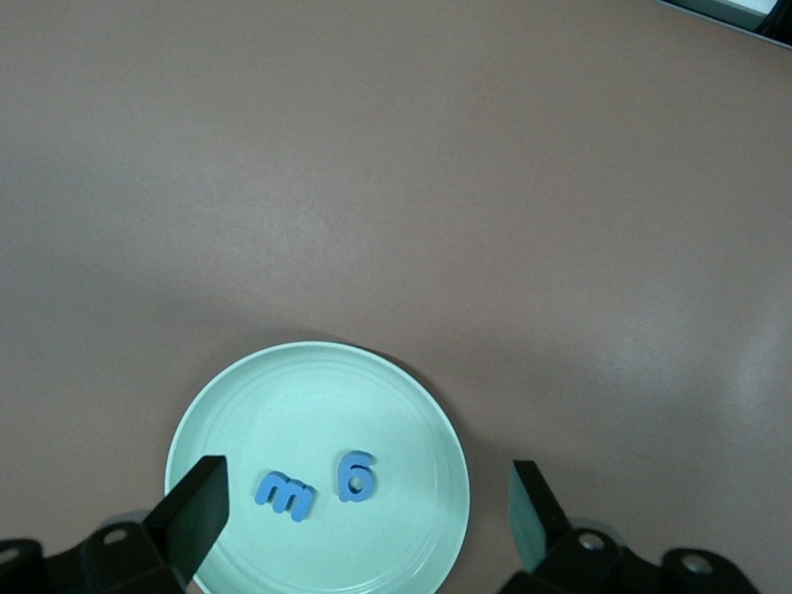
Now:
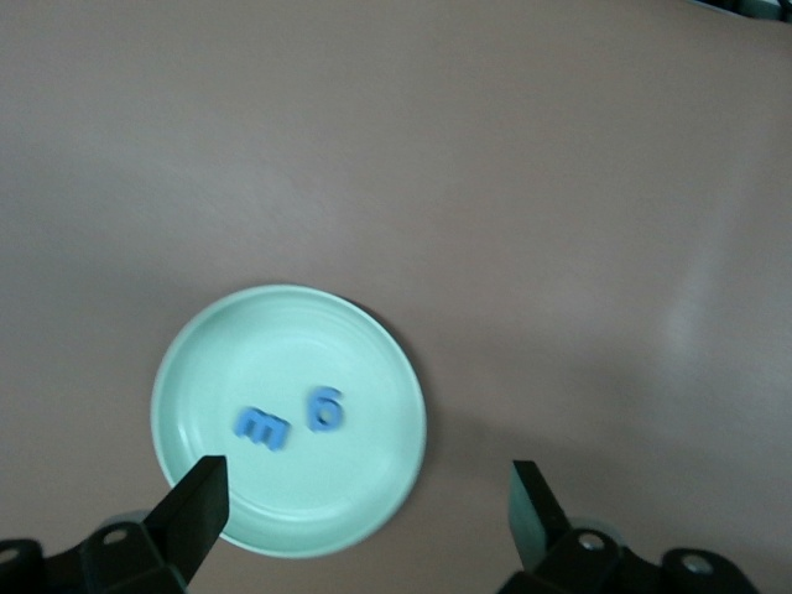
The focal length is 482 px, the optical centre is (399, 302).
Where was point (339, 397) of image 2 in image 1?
[372, 463]
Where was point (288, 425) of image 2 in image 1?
[315, 492]
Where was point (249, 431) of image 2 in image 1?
[271, 498]
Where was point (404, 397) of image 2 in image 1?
[446, 467]
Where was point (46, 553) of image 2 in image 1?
on the gripper
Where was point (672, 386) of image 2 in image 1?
[745, 460]
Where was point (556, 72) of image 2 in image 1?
[620, 110]
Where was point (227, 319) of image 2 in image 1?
[250, 374]
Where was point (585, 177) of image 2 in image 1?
[651, 226]
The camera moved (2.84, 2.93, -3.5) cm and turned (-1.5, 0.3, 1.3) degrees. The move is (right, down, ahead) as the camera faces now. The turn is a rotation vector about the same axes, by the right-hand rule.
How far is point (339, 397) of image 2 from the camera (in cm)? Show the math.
Match in image 1: (372, 463)
Lens distortion: small
Corrected for the turn = (372, 463) rotated by (1.5, -0.3, -1.3) degrees = (373, 450)
Parallax in y = 450 - 397 = 53 px
Pixels from centre = 450 - 302 = 148 px
Depth = (focal length * move down - pixels from centre * move ahead) / parallax = (482 * 2.93 - 148 * (-3.5)) / 53 = (1412.26 - (-518)) / 53 = 1930.26 / 53 = 36.4 cm
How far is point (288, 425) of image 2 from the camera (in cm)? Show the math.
Match in image 1: (315, 492)
Lens distortion: small
Corrected for the turn = (315, 492) rotated by (1.5, -0.3, -1.3) degrees = (317, 480)
Parallax in y = 480 - 425 = 55 px
Pixels from centre = 480 - 302 = 178 px
Depth = (focal length * move down - pixels from centre * move ahead) / parallax = (482 * 2.93 - 178 * (-3.5)) / 55 = (1412.26 - (-623)) / 55 = 2035.26 / 55 = 37.0 cm
